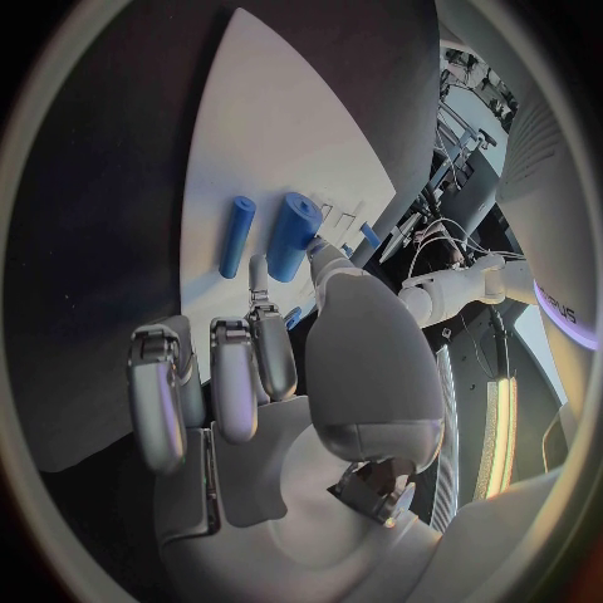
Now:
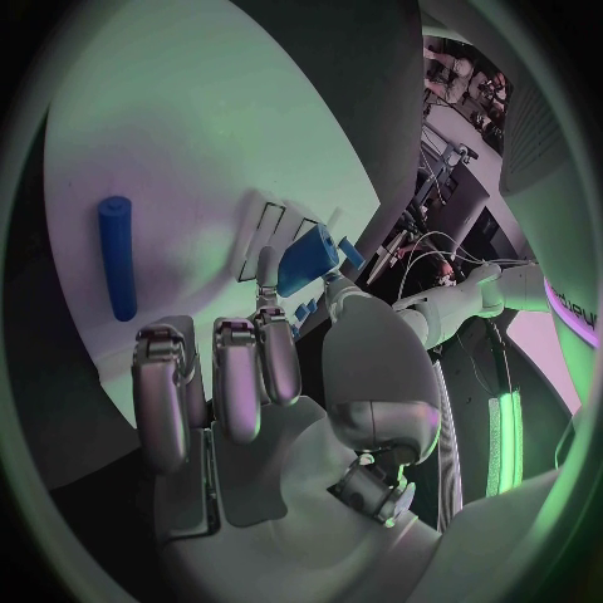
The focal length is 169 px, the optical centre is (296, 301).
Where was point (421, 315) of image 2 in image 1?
[426, 294]
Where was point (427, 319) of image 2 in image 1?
[432, 298]
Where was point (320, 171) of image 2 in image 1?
[353, 176]
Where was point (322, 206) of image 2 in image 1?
[351, 200]
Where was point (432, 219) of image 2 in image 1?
[446, 204]
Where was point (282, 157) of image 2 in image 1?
[331, 171]
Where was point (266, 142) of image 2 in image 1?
[324, 162]
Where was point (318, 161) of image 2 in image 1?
[352, 170]
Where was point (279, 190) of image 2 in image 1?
[326, 192]
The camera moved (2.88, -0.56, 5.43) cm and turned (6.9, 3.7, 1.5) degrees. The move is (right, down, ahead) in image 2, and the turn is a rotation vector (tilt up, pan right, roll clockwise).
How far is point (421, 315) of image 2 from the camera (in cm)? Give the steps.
In image 1: (426, 294)
Lens distortion: too large to triangulate
Estimated depth ≈ 32.0 cm
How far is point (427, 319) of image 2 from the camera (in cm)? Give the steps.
In image 1: (432, 298)
Lens distortion: too large to triangulate
Estimated depth ≈ 32.1 cm
